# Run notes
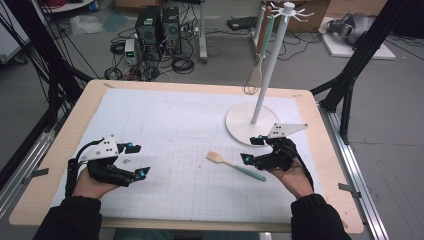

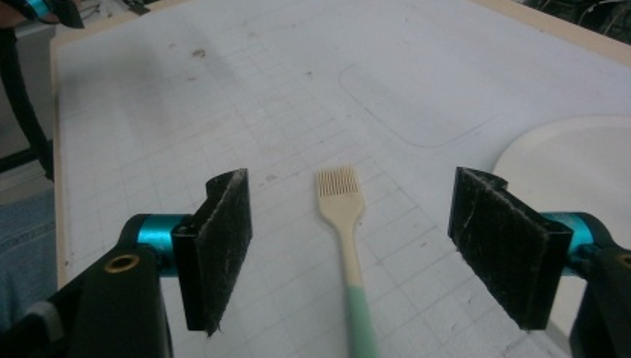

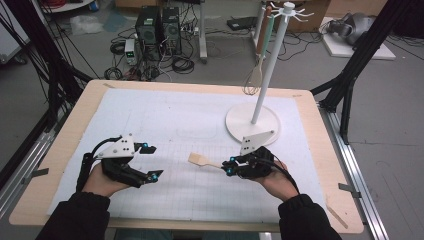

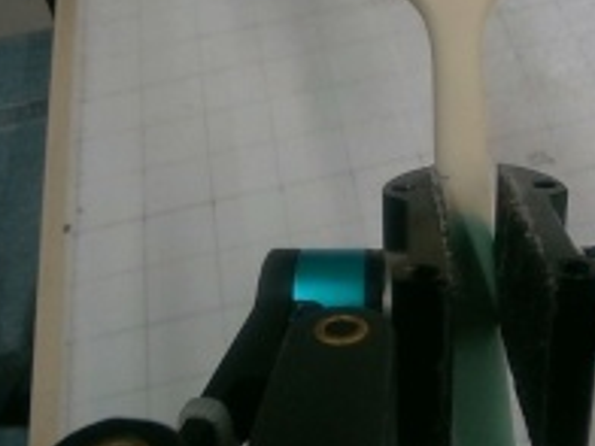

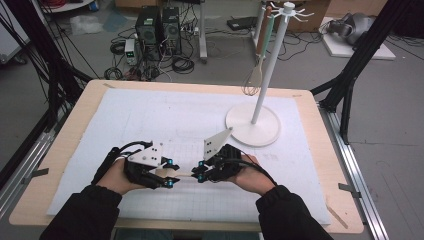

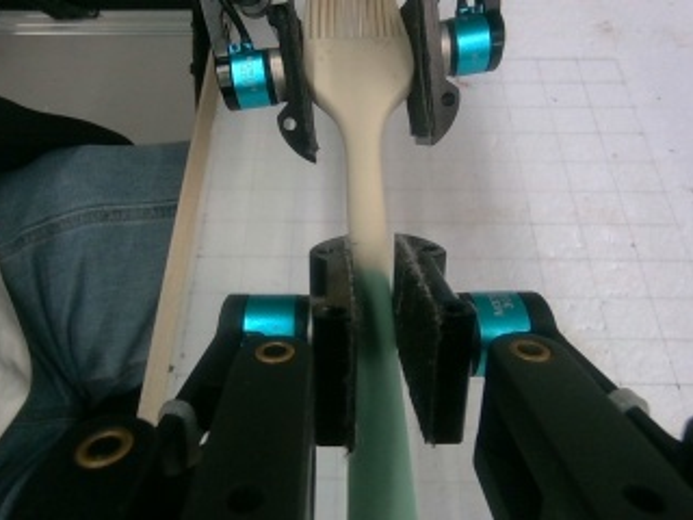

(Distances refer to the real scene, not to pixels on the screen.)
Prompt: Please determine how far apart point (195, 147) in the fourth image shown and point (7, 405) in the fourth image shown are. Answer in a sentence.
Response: It comes to 22.5 centimetres.

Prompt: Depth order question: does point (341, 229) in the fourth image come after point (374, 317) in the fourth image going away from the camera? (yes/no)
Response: Yes.

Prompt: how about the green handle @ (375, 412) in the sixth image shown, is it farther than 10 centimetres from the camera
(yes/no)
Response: No.

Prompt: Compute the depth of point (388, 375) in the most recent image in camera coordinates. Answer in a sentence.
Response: Its depth is about 9.1 centimetres.

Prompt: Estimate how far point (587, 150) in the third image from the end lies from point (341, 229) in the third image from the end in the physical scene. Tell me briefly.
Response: Around 8.8 centimetres, point to point.

